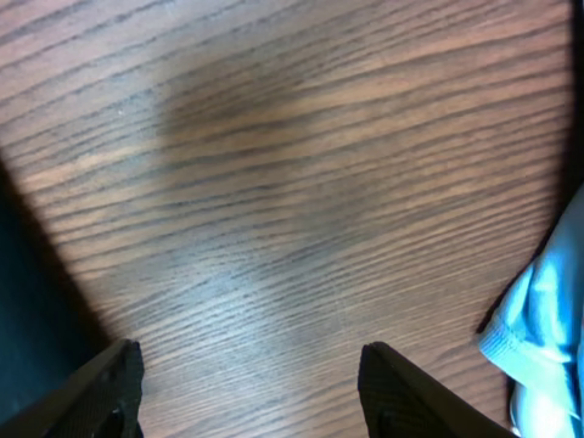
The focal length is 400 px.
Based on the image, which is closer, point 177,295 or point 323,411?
point 177,295

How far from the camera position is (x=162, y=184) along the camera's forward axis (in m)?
0.167

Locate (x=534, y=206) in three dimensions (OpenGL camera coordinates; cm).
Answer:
(11.9, 0.6, -20.8)

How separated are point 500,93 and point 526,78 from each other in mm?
12

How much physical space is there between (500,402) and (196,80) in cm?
26.2

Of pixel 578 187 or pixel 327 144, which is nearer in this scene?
pixel 327 144

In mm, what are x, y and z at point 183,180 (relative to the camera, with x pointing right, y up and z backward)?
(-48, 17, -169)

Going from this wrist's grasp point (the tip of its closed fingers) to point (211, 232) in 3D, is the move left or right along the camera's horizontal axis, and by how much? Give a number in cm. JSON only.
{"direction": "left", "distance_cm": 2.7}

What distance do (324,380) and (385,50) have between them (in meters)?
0.174

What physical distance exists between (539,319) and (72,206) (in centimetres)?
23.5

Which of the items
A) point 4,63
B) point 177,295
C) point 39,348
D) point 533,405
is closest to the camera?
point 4,63

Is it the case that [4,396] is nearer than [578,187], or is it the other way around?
[4,396]

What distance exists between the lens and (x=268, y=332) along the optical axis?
20.9 centimetres

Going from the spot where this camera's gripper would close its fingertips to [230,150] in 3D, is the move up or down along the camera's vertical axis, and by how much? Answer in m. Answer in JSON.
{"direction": "up", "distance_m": 0.064}

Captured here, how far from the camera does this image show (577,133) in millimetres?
196

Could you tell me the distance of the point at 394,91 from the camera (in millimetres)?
172

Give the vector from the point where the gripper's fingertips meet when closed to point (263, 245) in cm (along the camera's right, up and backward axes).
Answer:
(-0.3, 2.2, -9.4)

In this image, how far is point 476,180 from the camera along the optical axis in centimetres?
19.6

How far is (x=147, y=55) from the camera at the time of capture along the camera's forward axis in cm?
14.7

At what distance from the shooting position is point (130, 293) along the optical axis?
0.608 ft

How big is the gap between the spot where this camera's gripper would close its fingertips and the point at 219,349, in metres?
0.122

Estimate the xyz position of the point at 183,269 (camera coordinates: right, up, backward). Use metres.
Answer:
(-0.052, -0.024, -0.185)

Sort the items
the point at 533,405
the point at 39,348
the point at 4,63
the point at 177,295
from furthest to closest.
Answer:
1. the point at 533,405
2. the point at 177,295
3. the point at 39,348
4. the point at 4,63

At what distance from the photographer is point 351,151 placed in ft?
0.585

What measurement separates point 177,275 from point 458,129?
0.145 meters

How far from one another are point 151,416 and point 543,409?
0.222m

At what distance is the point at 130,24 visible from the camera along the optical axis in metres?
0.142
